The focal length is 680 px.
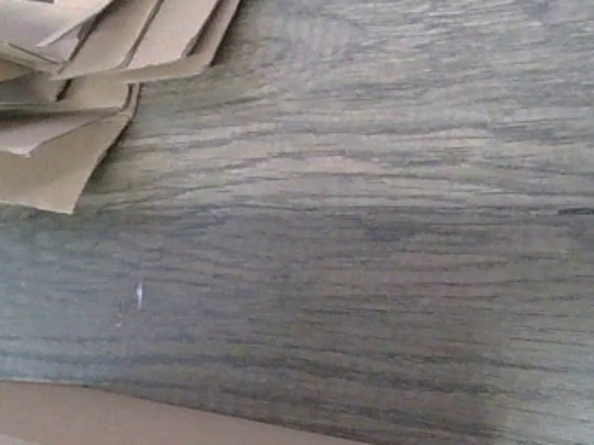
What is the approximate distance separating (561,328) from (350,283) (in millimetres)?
80

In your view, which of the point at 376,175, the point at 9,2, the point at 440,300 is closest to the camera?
the point at 440,300

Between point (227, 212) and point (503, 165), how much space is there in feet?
0.40

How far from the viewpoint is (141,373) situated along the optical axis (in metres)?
0.31

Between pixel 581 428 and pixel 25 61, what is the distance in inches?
11.90

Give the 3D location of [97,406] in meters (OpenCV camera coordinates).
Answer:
(-0.073, 0.067, 0.243)

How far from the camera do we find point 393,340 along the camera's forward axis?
0.25 metres

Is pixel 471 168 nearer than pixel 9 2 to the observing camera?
Yes

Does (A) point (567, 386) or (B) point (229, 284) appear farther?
(B) point (229, 284)

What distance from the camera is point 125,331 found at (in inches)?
12.44

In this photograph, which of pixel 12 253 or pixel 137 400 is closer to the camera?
pixel 137 400

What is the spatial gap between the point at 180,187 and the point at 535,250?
0.541 feet

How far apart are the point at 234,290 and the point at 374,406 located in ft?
0.27

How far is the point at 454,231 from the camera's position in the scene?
9.67 inches

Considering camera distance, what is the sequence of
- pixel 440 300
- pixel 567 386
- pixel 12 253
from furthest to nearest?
1. pixel 12 253
2. pixel 440 300
3. pixel 567 386

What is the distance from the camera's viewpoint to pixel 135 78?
32.3cm

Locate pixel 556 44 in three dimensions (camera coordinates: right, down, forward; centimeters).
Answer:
(9.2, -6.2, 24.3)

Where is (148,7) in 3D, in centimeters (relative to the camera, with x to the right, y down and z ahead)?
(-7.1, -10.2, 33.6)

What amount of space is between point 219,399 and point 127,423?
0.08m

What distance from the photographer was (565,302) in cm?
21.9

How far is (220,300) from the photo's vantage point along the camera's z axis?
0.29 m

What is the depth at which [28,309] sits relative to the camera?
35.5cm

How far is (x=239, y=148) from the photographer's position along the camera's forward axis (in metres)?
0.31
